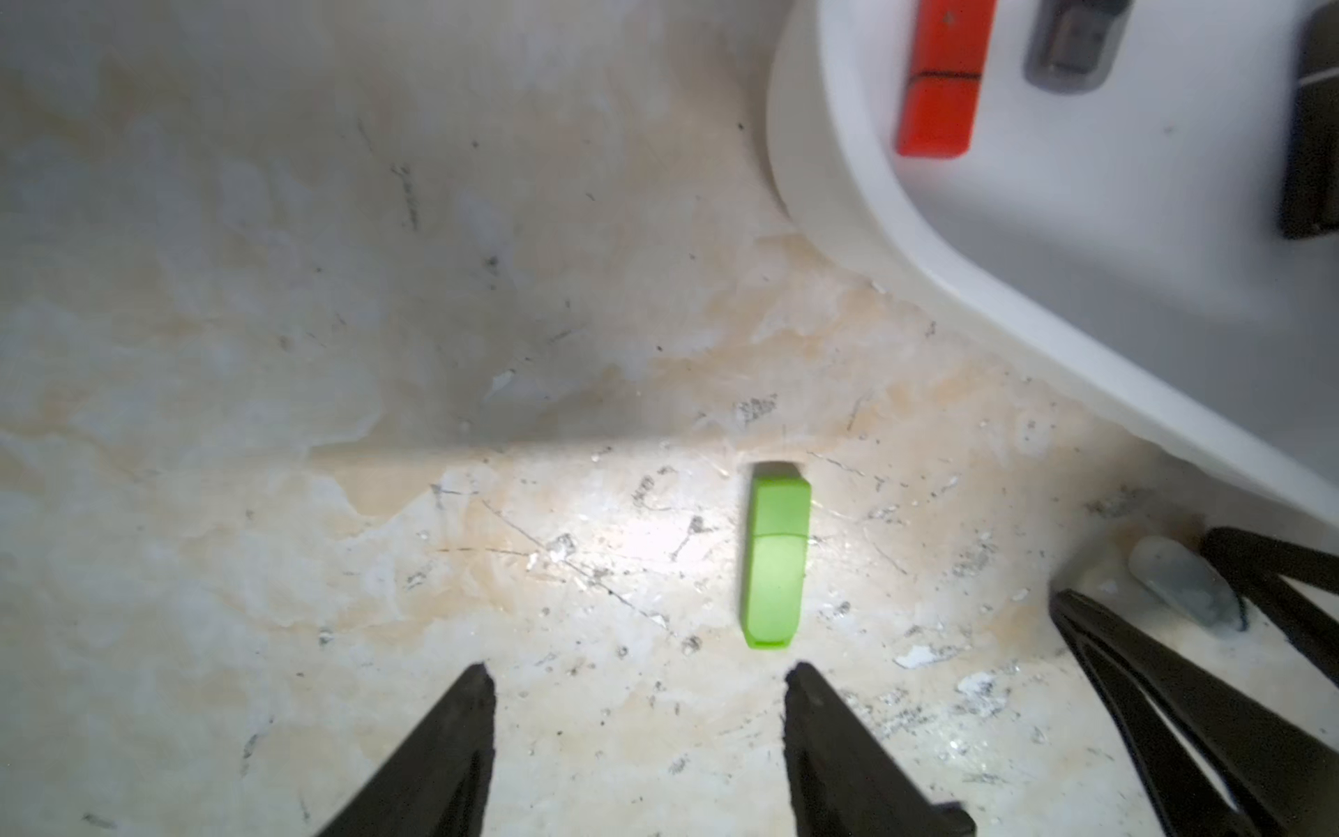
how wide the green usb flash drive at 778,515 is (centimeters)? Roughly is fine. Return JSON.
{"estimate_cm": 2}
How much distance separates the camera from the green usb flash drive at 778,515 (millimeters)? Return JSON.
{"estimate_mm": 150}
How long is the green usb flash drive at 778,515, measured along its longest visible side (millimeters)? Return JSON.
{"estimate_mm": 58}
